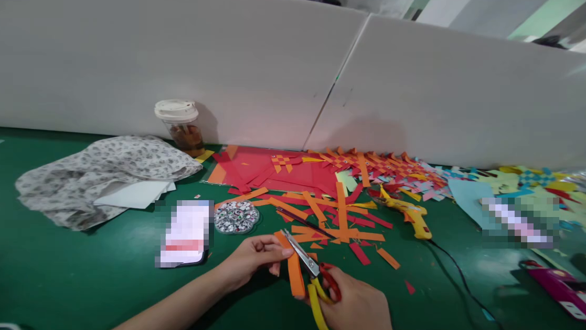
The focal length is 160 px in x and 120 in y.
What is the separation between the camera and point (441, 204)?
1.727 ft

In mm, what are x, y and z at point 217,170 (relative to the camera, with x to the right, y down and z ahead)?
(-215, 21, 438)

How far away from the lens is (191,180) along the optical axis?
396 mm

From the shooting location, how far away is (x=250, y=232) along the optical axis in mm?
319

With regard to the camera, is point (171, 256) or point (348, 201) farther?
point (348, 201)

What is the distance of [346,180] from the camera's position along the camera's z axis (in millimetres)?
514

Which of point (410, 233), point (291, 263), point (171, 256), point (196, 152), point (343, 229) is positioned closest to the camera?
point (291, 263)

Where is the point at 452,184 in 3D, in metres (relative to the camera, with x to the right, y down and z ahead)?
(0.512, 0.086, 0.592)

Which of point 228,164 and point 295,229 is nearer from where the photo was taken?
point 295,229

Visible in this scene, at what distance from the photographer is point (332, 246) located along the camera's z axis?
334 millimetres

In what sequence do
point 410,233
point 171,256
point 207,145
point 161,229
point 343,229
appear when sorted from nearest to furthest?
point 171,256, point 161,229, point 343,229, point 410,233, point 207,145

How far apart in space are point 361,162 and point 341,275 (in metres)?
0.429

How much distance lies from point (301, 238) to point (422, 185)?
0.470m

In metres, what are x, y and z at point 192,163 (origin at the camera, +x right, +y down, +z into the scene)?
(-0.265, -0.005, 0.401)

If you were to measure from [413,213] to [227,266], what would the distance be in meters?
0.447

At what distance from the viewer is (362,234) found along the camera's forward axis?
0.374 m

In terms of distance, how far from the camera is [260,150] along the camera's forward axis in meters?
0.557

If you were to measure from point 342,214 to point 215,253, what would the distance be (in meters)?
0.300

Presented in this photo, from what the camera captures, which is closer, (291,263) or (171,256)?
(291,263)

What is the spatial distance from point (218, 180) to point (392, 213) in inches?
18.54

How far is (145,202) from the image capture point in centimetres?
30.4

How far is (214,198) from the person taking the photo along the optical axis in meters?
0.368

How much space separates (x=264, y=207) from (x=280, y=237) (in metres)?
0.145
